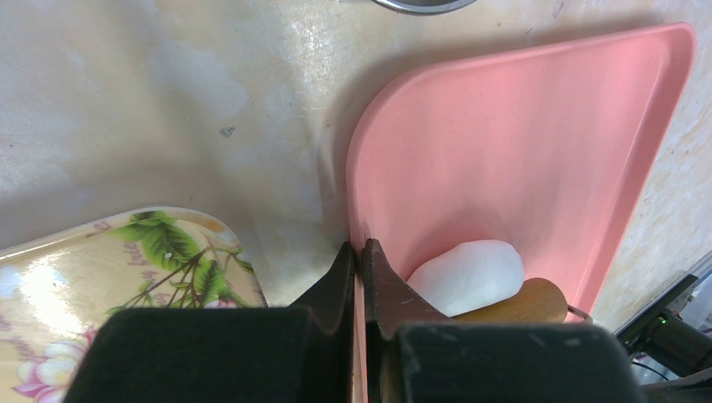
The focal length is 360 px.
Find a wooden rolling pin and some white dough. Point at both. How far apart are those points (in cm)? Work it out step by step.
Wooden rolling pin: pixel (537, 306), depth ≈ 18.5 cm
White dough: pixel (470, 277), depth ≈ 16.8 cm
Gap across the image ≈ 4.4 cm
Depth gap = 18.5 - 16.8 = 1.7 cm
Straight-line distance = √(gap across the image² + depth gap²) = √(4.4² + 1.7²) = 4.7 cm
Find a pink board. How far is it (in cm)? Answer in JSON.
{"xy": [505, 143], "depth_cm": 17.0}
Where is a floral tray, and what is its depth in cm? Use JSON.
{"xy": [154, 256], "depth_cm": 10.9}
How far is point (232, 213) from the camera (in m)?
0.119
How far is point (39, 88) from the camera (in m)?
0.081
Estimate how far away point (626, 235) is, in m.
0.316
